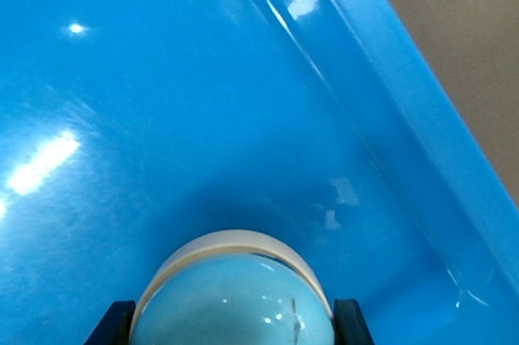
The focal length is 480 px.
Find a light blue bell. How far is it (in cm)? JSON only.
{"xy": [237, 312], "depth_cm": 12.4}
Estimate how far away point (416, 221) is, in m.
0.172
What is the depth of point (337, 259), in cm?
17.3
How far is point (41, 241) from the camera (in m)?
0.171
